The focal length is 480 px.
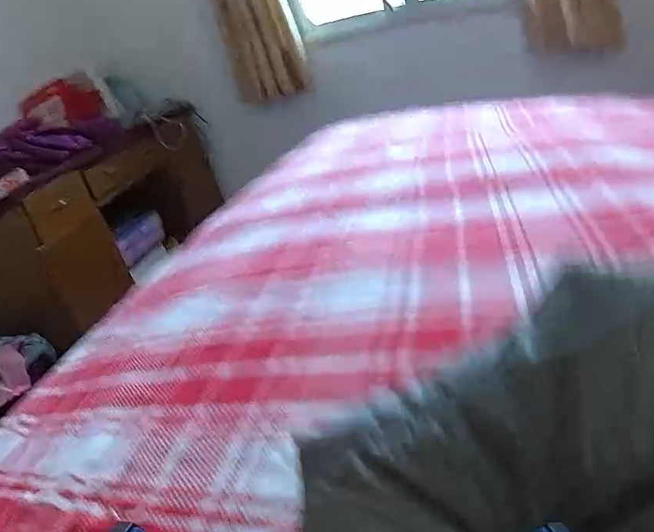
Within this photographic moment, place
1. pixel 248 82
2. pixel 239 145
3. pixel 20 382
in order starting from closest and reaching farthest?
pixel 20 382, pixel 248 82, pixel 239 145

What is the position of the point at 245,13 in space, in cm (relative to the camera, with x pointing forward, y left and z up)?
(180.3, 33.2, 108.2)

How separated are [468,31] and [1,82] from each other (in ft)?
6.450

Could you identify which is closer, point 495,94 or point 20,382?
point 20,382

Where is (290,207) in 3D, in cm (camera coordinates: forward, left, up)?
(65.0, 4.9, 8.1)

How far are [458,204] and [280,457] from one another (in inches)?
13.85

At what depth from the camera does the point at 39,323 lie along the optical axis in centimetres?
144.4

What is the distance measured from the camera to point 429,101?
1.880 m

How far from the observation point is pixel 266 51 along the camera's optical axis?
73.68 inches

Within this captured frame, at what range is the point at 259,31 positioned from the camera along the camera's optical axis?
1.837 metres

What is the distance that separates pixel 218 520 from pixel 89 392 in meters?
0.210

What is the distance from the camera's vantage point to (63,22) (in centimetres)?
202.8

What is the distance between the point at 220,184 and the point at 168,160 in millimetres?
396

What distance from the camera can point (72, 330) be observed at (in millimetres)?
1415

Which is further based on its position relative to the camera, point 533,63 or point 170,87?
point 170,87

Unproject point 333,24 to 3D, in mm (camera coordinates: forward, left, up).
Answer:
(1888, -23, 1055)

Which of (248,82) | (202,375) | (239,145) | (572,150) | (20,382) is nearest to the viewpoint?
(202,375)

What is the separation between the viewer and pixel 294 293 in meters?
0.395

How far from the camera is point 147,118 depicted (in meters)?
1.855

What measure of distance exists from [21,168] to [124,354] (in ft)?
3.978

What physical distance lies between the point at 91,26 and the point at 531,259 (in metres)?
2.514

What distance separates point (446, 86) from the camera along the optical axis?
1.835 m
